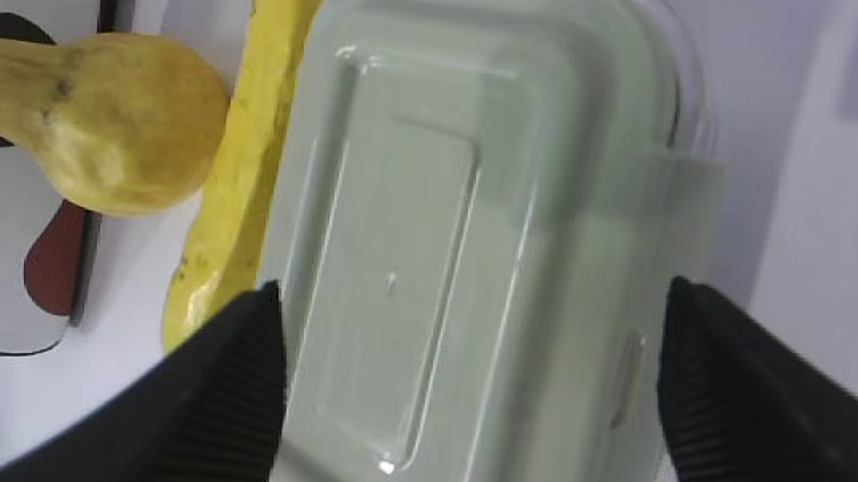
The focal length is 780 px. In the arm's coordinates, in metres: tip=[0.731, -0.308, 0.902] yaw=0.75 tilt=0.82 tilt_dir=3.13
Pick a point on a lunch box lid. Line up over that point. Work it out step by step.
Lunch box lid: pixel (473, 248)
Where the gripper would land: (571, 319)
Error right in the picture ≈ -0.020 m
Error up in the picture ≈ 0.013 m
Picture right, in the arm's axes = (cos(yaw), sin(yaw)) = (cos(0.75), sin(0.75)) = (0.732, 0.682)
Picture up, in the arm's axes = (-sin(yaw), cos(yaw)) = (-0.682, 0.732)
Move = error right * picture right + error up * picture up = -0.020 * (0.732, 0.682) + 0.013 * (-0.682, 0.732) = (-0.024, -0.004) m
Goal = tip + move = (0.731, -0.308) + (-0.024, -0.004) = (0.707, -0.312) m
Distance to move = sqrt((-0.024)^2 + (-0.004)^2) = 0.024 m
Lined up before the move (within 0.02 m)? 0.024 >= 0.02, so no
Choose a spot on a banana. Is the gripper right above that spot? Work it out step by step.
Banana: pixel (258, 121)
Where the gripper would land: (571, 319)
Error right in the picture ≈ -0.124 m
Error up in the picture ≈ 0.054 m
Picture right, in the arm's axes = (cos(yaw), sin(yaw)) = (cos(0.75), sin(0.75)) = (0.732, 0.682)
Picture up, in the arm's axes = (-sin(yaw), cos(yaw)) = (-0.682, 0.732)
Move = error right * picture right + error up * picture up = -0.124 * (0.732, 0.682) + 0.054 * (-0.682, 0.732) = (-0.128, -0.045) m
Goal = tip + move = (0.731, -0.308) + (-0.128, -0.045) = (0.603, -0.353) m
Distance to move = sqrt((-0.128)^2 + (-0.045)^2) = 0.136 m
Lined up (within 0.02 m)? 0.136 >= 0.02, so no
